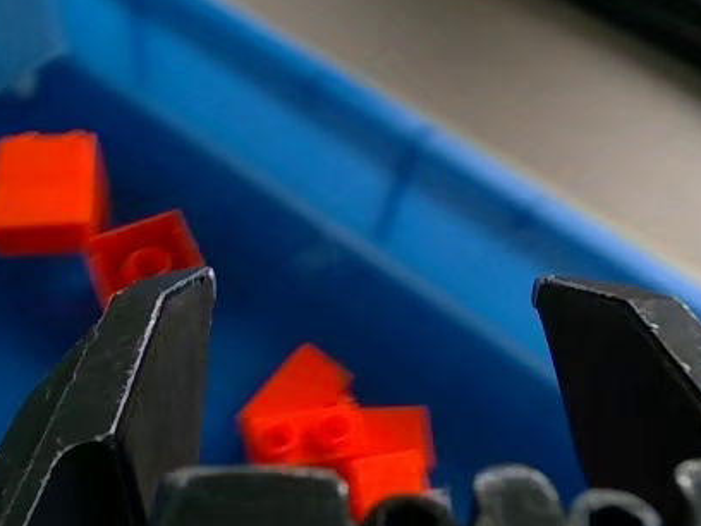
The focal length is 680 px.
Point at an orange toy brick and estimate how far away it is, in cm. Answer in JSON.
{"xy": [45, 203], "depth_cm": 20.7}
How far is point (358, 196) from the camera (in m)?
0.227
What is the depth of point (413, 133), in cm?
19.6
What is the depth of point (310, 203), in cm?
24.4
